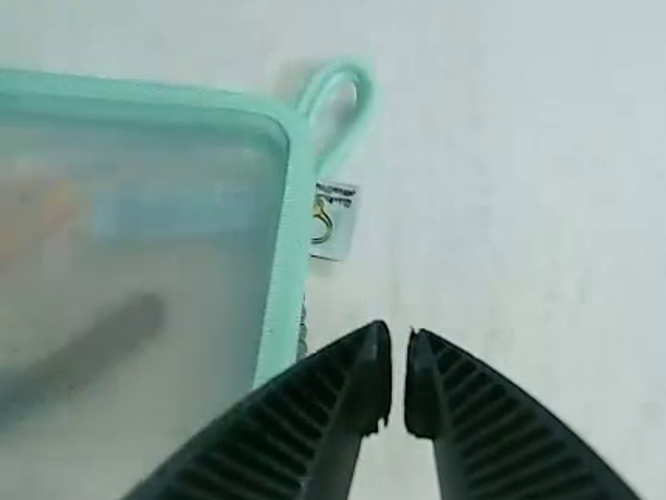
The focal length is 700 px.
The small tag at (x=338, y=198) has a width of 0.6 in.
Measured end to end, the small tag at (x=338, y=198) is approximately 1.2 in.
